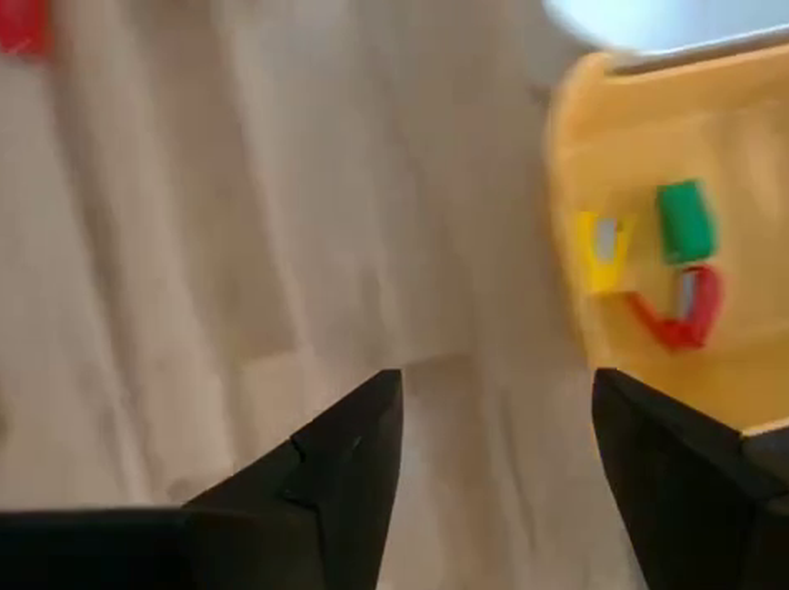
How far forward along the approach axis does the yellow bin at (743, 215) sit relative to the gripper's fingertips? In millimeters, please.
167 mm ahead.
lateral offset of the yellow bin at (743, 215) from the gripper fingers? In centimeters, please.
13.3 cm to the right, approximately.
